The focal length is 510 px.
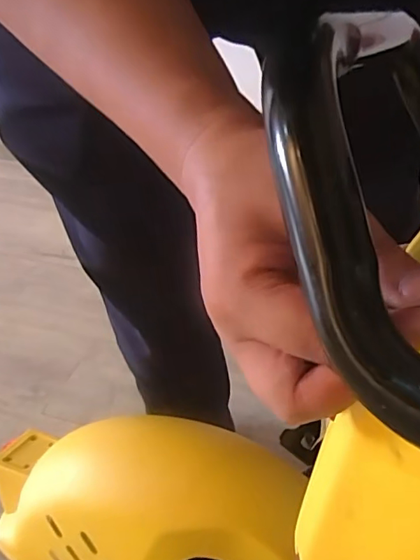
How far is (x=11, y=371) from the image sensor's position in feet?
3.464

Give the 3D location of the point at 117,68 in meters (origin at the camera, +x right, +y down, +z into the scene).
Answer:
(-0.040, -0.094, 0.260)

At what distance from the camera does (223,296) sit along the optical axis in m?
0.185

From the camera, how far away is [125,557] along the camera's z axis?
0.406m

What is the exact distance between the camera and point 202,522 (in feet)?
1.220

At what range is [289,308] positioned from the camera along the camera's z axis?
0.175m

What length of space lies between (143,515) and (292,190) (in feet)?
1.085

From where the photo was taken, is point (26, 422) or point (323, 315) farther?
point (26, 422)

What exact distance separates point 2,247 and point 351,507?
54.56 inches

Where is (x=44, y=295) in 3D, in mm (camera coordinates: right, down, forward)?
(-382, 49, 1266)

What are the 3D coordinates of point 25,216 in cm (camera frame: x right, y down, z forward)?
(-49.4, -15.6, 151.6)

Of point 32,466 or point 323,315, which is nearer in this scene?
point 323,315

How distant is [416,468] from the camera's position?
0.568 ft

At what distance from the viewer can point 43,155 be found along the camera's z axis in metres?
0.462

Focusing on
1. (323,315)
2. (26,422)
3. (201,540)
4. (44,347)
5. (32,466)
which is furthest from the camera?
(44,347)

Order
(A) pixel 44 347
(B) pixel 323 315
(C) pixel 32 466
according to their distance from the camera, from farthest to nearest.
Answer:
(A) pixel 44 347 → (C) pixel 32 466 → (B) pixel 323 315

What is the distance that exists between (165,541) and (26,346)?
81.3cm

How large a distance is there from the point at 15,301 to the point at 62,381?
32.2 centimetres

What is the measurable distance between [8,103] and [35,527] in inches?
14.36

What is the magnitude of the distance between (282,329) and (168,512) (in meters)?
0.275

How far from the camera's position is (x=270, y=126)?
167 millimetres

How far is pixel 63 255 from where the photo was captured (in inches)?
54.70
